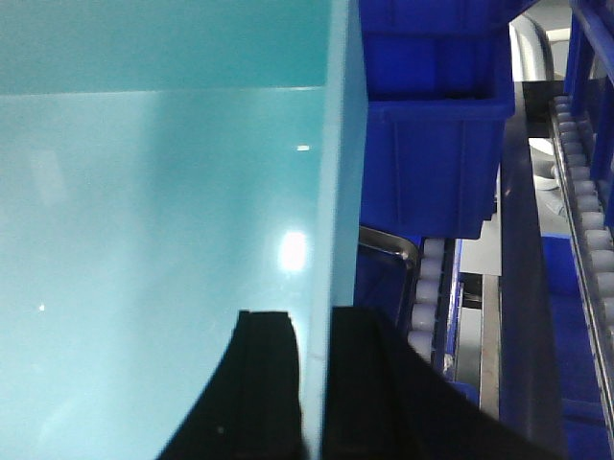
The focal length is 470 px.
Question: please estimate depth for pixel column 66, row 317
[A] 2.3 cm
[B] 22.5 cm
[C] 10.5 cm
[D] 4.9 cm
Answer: B

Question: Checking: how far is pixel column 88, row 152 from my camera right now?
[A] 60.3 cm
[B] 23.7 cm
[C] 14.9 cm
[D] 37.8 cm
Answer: B

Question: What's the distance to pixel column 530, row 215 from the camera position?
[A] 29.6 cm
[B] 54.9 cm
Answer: B

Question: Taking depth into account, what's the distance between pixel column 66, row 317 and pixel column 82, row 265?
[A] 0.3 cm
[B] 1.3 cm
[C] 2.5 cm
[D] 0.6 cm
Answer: C

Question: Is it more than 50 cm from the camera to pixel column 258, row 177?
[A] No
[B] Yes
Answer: A

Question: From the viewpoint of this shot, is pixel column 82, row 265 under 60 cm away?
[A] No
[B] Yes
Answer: B

